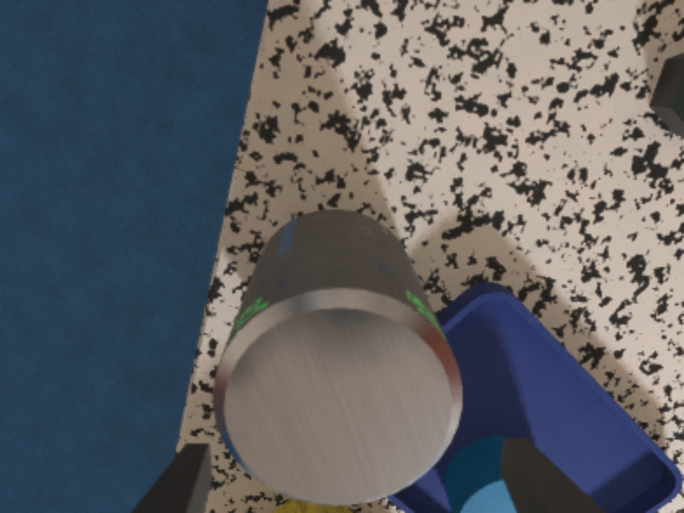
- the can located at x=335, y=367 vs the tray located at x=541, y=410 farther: the tray
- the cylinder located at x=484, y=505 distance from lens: 0.26 m
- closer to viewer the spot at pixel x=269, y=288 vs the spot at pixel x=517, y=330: the spot at pixel x=269, y=288
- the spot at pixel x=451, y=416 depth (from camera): 0.17 m
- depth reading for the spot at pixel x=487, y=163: 0.25 m
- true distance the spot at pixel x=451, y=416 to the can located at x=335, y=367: 0.04 m
